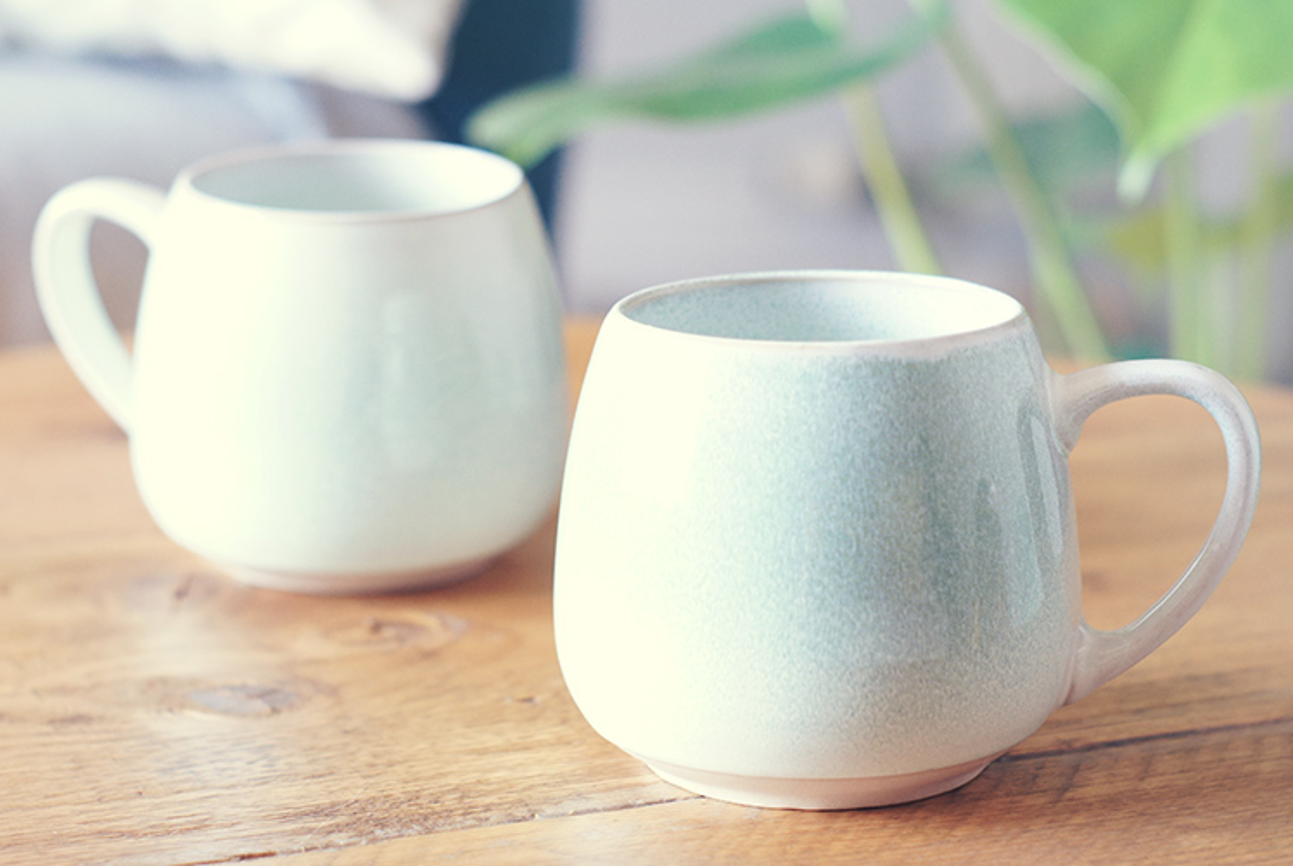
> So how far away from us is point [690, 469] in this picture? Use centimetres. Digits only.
36.4
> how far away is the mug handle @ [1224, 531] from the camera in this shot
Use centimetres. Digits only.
39.4
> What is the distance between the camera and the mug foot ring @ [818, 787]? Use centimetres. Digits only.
37.6
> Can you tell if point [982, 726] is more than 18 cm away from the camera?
Yes
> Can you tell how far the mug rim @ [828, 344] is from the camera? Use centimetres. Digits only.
36.1
